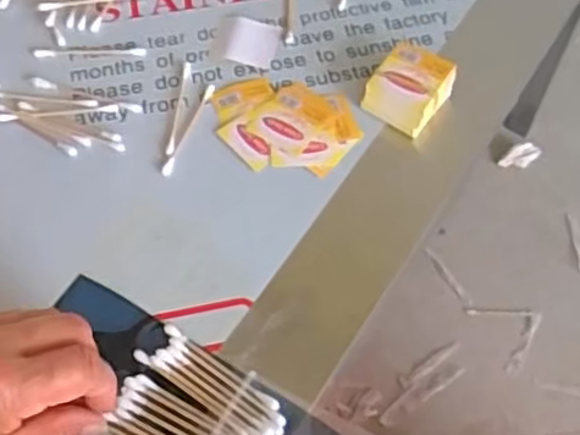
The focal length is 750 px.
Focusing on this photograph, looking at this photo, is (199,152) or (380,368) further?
(380,368)

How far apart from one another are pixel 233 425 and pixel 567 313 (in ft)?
2.10

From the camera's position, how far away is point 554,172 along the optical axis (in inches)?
39.34

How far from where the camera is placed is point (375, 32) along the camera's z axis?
508mm

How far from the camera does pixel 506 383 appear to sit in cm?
85.7

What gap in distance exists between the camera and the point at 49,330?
1.110 feet

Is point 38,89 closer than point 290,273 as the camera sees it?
No

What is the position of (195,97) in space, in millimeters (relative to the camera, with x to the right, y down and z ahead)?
(-60, -77, 481)

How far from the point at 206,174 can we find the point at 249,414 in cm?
15.1

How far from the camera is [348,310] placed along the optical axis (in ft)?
1.30

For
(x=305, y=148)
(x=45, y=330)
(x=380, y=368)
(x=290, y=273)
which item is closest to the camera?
(x=45, y=330)

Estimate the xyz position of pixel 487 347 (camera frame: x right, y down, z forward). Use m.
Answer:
(0.231, 0.152, 0.875)

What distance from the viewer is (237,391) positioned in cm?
37.4

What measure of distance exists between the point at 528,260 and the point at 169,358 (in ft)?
2.15

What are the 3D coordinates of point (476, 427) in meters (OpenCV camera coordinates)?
(0.207, 0.232, 0.830)

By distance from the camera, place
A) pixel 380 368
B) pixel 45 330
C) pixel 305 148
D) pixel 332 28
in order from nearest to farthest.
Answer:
pixel 45 330 → pixel 305 148 → pixel 332 28 → pixel 380 368

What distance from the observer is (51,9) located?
51.0cm

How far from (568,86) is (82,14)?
2.578ft

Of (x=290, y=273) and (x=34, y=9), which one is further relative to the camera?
(x=34, y=9)

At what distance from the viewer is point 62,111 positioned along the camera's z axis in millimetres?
469

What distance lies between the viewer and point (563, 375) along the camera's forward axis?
86.1 cm

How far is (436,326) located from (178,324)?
1.771 ft

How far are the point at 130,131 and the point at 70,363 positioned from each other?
18.3 centimetres
